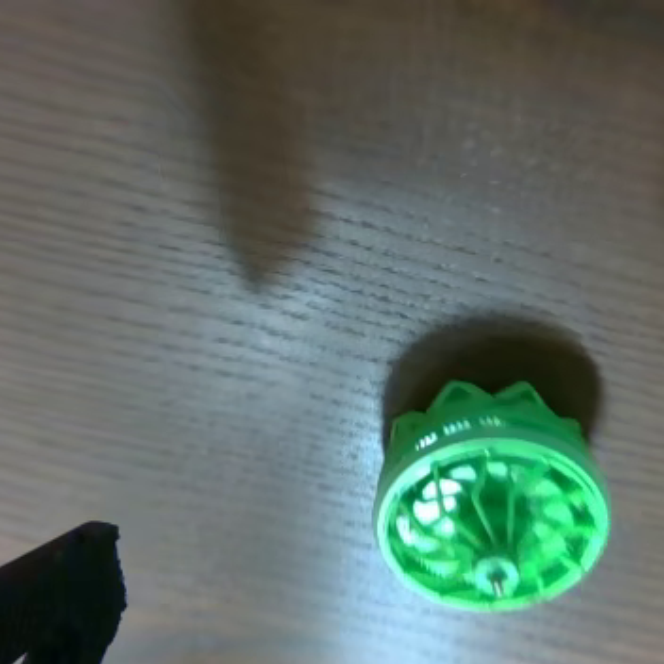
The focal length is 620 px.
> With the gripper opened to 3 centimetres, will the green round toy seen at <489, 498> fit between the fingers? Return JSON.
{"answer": false}
